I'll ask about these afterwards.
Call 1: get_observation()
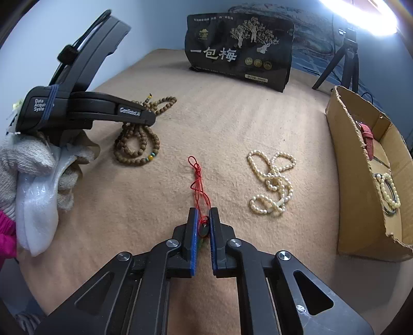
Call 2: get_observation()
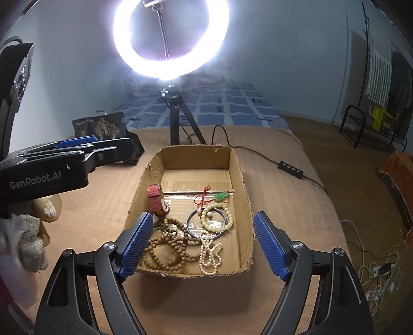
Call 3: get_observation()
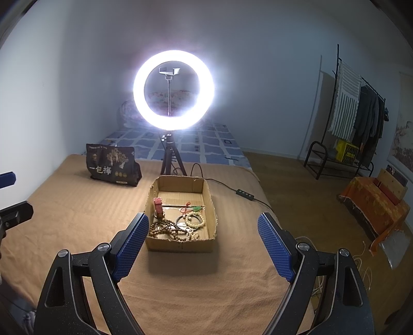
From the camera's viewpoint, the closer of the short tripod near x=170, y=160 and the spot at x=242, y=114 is the short tripod near x=170, y=160.
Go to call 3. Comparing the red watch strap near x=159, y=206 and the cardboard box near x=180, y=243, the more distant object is the red watch strap.
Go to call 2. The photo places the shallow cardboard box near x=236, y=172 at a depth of 30.3 cm.
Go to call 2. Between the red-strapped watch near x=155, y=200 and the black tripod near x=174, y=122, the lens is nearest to the red-strapped watch.
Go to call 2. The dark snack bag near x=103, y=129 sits 35.2 cm from the camera.
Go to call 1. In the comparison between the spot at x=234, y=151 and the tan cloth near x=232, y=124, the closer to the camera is the spot at x=234, y=151.
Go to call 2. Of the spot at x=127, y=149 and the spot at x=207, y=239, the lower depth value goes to the spot at x=127, y=149.
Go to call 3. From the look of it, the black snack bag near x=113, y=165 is 52.2 cm from the camera.
